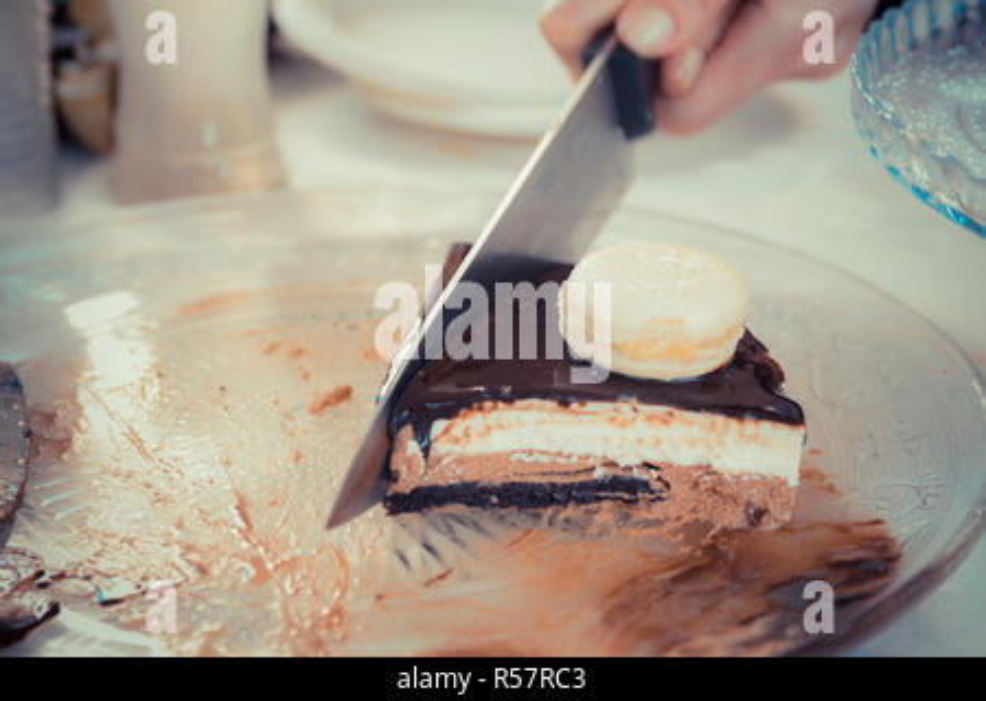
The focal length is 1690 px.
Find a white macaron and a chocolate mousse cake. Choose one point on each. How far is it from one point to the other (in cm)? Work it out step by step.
White macaron: pixel (654, 309), depth: about 42.3 cm
Chocolate mousse cake: pixel (599, 432), depth: about 43.8 cm
Gap in the image plane: about 3.4 cm
Depth gap = 43.8 - 42.3 = 1.5 cm
Straight-line distance = sqrt(gap in the image plane^2 + depth gap^2) = sqrt(3.4^2 + 1.5^2) = 3.7 cm
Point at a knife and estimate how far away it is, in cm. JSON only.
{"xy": [526, 228], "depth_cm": 45.3}
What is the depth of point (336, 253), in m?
0.517
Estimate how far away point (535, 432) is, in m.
0.439
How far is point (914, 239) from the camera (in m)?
0.561
